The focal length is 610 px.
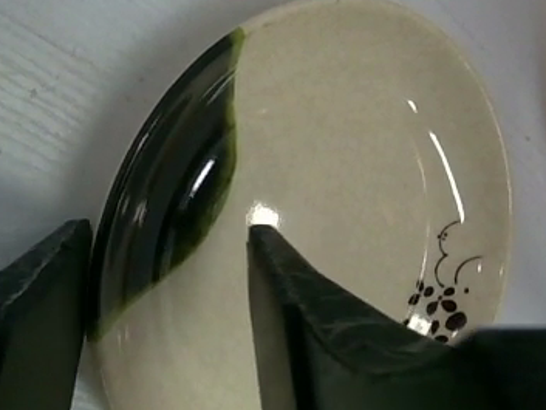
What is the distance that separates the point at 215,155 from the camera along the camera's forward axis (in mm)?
159

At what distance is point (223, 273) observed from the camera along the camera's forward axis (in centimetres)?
16.9

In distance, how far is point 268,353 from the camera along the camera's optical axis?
111 mm

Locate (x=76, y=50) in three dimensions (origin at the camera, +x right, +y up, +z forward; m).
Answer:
(-0.047, 0.037, 0.139)

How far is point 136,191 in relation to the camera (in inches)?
5.70

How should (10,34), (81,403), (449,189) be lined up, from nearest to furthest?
(10,34) < (81,403) < (449,189)

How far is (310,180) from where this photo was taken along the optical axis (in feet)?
0.597

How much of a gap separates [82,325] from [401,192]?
114 mm

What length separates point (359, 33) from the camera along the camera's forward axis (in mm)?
173

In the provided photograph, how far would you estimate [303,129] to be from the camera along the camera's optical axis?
0.176 meters

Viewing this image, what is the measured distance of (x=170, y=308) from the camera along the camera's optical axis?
0.522ft

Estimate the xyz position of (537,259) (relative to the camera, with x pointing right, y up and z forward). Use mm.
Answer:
(107, -22, 267)

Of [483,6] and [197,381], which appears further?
[483,6]

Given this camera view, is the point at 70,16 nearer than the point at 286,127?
Yes

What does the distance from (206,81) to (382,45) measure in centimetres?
6.0

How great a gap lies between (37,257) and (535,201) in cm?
21.0

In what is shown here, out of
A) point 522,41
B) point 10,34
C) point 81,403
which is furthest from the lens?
point 522,41

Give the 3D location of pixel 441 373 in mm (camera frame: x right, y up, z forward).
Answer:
(11, -11, 44)

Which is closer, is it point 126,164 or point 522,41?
point 126,164

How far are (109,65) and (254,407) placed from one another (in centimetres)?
10.6

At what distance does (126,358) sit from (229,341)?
0.033m

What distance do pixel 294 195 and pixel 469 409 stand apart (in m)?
0.140

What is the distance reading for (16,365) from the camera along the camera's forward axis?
3.41 inches
